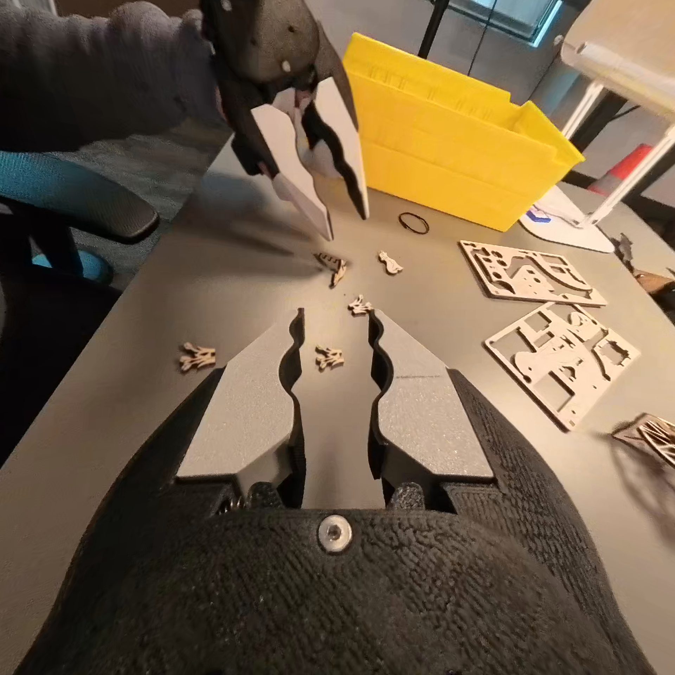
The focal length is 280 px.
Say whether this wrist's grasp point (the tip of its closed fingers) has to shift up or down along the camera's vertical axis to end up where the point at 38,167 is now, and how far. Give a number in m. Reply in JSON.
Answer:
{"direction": "up", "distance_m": 0.194}

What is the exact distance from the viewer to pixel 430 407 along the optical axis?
8.0 centimetres

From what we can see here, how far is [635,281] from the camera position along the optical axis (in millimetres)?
398

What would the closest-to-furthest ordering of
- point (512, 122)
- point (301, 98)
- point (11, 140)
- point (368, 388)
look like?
1. point (368, 388)
2. point (301, 98)
3. point (11, 140)
4. point (512, 122)

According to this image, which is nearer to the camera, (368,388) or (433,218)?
(368,388)

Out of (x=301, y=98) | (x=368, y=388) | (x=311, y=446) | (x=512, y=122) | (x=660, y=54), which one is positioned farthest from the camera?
(x=512, y=122)

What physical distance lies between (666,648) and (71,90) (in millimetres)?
538

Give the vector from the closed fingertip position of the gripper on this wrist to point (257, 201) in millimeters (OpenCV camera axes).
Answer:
(-82, -125, 136)

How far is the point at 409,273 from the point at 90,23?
12.51 inches

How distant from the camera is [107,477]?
13.5 cm

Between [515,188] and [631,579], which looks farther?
[515,188]

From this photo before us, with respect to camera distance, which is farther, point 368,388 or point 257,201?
point 257,201

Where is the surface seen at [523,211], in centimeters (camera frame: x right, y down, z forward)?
(23.3, -15.8, 35.5)

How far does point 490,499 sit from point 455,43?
296.6 cm

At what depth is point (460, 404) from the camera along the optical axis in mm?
81

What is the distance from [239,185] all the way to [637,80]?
1.563 feet

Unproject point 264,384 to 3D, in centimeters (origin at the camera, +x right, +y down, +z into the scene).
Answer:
(-2.3, 1.5, 8.9)

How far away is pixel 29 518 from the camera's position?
0.12 m

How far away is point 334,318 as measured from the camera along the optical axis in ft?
0.74

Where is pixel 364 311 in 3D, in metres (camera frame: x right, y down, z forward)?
(0.022, -0.022, 0.234)

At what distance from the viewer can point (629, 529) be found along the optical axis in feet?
0.60

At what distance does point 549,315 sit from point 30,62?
0.50 m

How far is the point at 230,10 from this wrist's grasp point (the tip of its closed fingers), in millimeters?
199

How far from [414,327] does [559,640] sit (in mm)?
213

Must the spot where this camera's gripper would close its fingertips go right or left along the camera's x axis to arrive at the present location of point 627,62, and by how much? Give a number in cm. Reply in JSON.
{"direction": "right", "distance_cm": 35.5}

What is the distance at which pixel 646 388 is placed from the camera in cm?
27.1

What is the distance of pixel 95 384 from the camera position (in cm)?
15.6
